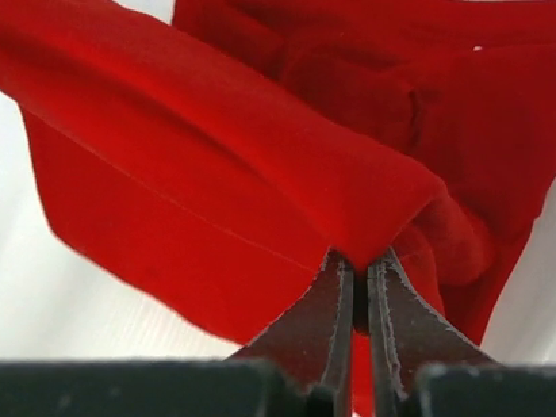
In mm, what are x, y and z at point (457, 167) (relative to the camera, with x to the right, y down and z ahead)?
(88, -20, 275)

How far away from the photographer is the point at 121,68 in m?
0.194

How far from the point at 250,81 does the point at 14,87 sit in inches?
3.92

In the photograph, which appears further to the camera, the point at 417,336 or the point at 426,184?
the point at 426,184

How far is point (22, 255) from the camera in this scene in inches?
17.35

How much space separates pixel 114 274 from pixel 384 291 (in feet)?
1.030

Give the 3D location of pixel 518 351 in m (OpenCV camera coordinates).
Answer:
(0.113, 0.067, 0.262)

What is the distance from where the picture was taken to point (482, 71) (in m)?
0.271

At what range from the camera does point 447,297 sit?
0.272 m

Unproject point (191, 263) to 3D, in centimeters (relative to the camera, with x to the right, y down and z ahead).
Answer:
(-4.9, 3.2, 35.8)

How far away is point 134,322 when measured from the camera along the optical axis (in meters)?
0.383

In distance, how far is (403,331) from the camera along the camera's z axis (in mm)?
87

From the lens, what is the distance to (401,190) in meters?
0.141

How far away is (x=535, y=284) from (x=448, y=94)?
10.1 centimetres

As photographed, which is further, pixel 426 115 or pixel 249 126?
pixel 426 115

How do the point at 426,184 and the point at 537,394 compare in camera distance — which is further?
the point at 426,184

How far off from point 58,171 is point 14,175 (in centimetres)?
6.6

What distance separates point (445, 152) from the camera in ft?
0.915

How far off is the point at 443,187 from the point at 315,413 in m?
0.109

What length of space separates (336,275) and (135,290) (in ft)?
0.946

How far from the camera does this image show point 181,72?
0.187 meters

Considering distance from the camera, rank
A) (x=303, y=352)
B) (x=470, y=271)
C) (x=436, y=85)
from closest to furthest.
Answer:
(x=303, y=352) < (x=470, y=271) < (x=436, y=85)

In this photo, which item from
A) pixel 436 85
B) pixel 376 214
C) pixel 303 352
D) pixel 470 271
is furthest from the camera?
pixel 436 85
